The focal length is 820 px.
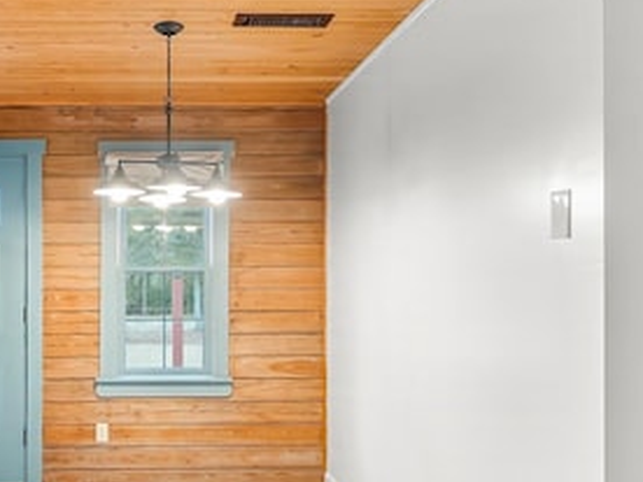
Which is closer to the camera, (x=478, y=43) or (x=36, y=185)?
(x=478, y=43)

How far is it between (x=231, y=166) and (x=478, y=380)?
273 cm

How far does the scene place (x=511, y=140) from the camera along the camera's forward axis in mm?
2597

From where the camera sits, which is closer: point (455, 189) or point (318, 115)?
point (455, 189)

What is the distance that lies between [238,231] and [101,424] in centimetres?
149

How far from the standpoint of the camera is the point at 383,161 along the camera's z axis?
398cm

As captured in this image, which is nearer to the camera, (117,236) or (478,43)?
(478,43)

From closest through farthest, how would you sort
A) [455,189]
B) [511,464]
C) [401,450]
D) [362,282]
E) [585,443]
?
[585,443] → [511,464] → [455,189] → [401,450] → [362,282]

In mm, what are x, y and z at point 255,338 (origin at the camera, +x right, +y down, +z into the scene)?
(-427, 619, 5164)

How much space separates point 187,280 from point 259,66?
1584 mm

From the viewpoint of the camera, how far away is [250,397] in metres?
5.14

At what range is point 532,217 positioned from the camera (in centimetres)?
246

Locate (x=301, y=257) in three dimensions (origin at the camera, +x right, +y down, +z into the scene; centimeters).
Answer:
(-14, 11, 526)

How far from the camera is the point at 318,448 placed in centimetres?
522

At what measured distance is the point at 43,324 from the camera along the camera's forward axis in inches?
192

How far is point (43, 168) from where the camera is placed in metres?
4.91

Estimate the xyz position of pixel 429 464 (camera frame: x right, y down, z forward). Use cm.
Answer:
(41, 88, 332)

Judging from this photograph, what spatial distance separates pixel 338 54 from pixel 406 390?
1629 millimetres

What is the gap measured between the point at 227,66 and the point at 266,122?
3.47 feet

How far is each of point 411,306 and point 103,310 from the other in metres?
2.23

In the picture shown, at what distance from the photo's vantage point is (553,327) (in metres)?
2.32

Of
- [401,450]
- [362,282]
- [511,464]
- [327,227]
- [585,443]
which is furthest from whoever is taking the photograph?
[327,227]

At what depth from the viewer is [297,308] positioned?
5.24 m
